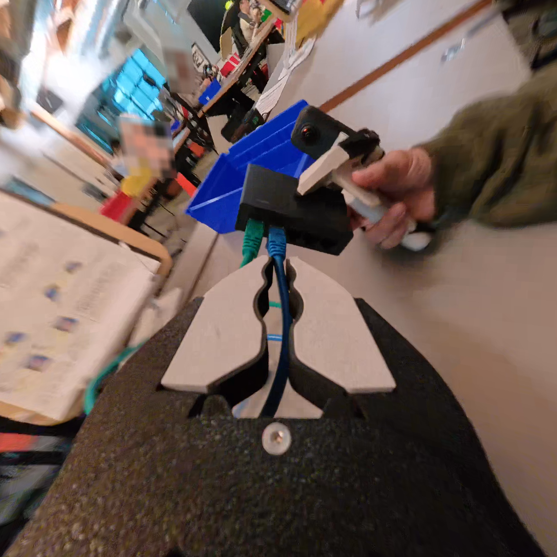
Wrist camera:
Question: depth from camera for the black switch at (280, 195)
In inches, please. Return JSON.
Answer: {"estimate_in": 6.5}

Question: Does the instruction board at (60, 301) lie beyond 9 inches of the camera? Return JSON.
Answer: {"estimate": true}

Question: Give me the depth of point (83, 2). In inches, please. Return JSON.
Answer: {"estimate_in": 179.2}

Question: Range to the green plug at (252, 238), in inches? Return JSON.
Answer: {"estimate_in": 5.9}

